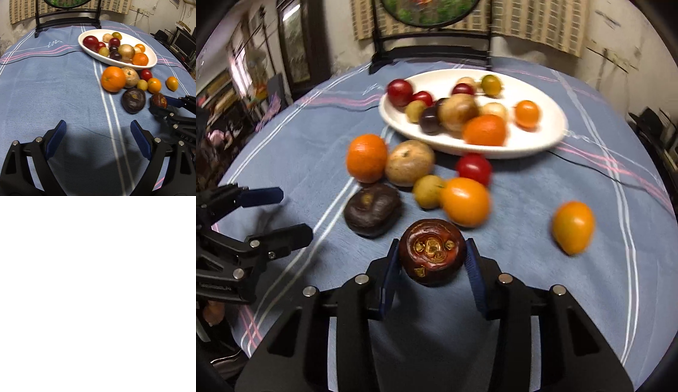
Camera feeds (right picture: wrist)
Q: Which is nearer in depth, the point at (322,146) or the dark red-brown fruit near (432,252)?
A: The dark red-brown fruit near (432,252)
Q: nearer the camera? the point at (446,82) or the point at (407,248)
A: The point at (407,248)
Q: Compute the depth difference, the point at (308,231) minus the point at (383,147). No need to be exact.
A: Approximately -5 centimetres
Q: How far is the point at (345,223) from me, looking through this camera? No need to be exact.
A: Approximately 13 centimetres
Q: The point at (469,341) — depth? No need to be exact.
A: Approximately 9 centimetres
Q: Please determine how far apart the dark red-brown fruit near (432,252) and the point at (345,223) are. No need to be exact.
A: Approximately 8 centimetres
